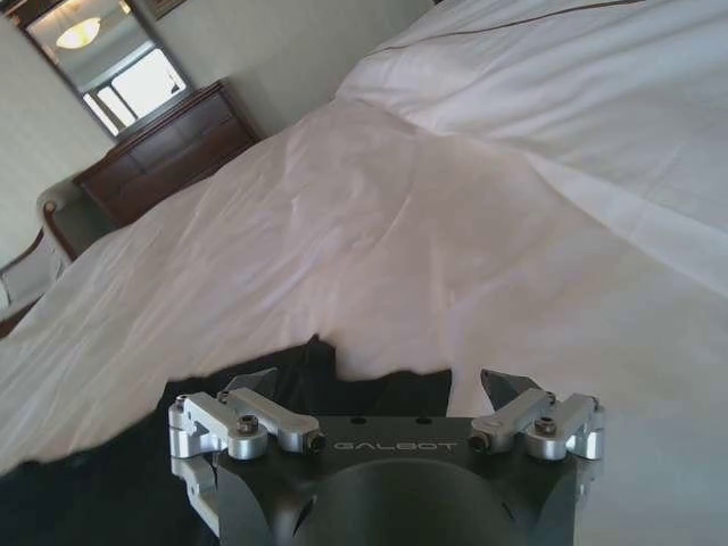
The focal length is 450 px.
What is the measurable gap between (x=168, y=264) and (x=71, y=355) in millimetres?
223

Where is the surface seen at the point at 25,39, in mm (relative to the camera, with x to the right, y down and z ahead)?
(-2035, -1453, 2703)

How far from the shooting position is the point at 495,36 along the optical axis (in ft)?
1.929

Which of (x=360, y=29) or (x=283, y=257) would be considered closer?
(x=283, y=257)

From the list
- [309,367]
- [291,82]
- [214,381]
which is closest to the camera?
[309,367]

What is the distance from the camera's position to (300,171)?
0.834 meters

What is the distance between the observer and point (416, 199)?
488mm

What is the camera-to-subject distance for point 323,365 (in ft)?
1.148

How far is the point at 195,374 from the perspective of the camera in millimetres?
469

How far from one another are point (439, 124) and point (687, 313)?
1.551ft

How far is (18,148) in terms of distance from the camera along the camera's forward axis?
117.08 inches

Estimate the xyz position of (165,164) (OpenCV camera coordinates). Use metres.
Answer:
(-1.212, -0.706, 2.780)

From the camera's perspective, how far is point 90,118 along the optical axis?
2973 millimetres

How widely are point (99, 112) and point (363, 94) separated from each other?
256.6 centimetres

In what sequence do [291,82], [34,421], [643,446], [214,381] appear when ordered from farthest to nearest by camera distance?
[291,82] → [34,421] → [214,381] → [643,446]

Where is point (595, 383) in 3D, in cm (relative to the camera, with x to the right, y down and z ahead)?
(12.6, 5.7, 23.6)

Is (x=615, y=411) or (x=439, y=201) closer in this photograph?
(x=615, y=411)

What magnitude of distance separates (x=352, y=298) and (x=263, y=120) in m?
3.088

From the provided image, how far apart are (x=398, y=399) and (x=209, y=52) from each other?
3.244m

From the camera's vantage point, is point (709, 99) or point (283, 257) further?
point (283, 257)

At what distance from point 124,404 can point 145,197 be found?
2.687 metres

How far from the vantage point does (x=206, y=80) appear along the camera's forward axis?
9.878ft

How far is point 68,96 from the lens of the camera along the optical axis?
2894 mm
